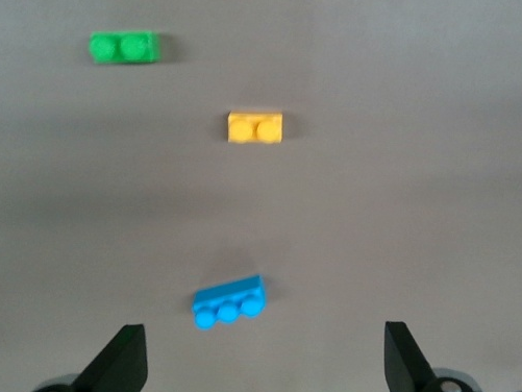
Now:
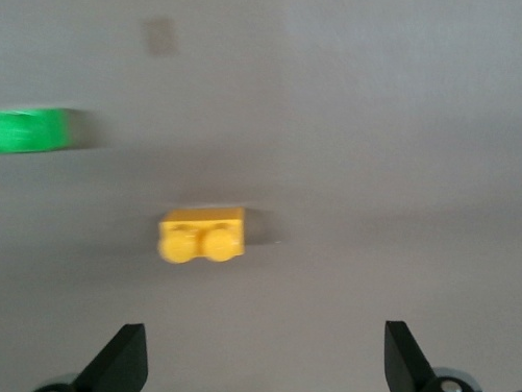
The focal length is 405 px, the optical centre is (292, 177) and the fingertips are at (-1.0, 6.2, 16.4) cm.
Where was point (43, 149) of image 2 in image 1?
[146, 61]
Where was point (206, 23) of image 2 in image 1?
out of view
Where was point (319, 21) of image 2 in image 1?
out of view
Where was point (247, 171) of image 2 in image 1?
[285, 85]
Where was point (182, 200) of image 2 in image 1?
[239, 103]
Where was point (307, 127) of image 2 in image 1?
[329, 56]
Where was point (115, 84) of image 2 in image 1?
[196, 17]
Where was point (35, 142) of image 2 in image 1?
[141, 55]
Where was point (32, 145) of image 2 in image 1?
[139, 58]
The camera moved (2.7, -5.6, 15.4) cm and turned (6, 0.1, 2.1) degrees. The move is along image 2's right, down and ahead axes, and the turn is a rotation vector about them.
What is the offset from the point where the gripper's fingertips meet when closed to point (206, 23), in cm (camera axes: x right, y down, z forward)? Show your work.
Match in image 1: out of view, so can't triangulate
Depth by eye ≈ 32.9 cm
Right of the camera = (x − centre x) × depth ÷ focal length = (206 − 292) × 32.9 ÷ 405 = -7.0 cm
Down from the camera = (y − centre y) × depth ÷ focal length = (23 − 177) × 32.9 ÷ 405 = -12.5 cm
Offset = (right, down, depth) − fingertips = (-7.0, -12.5, 32.9) − (-1.0, 6.2, 16.4) = (-6.0, -18.7, 16.5) cm
Between the fingers? no
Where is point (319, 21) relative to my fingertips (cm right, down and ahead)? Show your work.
Match in image 1: out of view, so can't triangulate
Depth by eye ≈ 33.7 cm
Right of the camera = (x − centre x) × depth ÷ focal length = (319 − 292) × 33.7 ÷ 405 = 2.2 cm
Down from the camera = (y − centre y) × depth ÷ focal length = (21 − 177) × 33.7 ÷ 405 = -13.0 cm
Offset = (right, down, depth) − fingertips = (2.2, -13.0, 33.7) − (-1.0, 6.2, 16.4) = (3.2, -19.2, 17.3) cm
Between the fingers? no
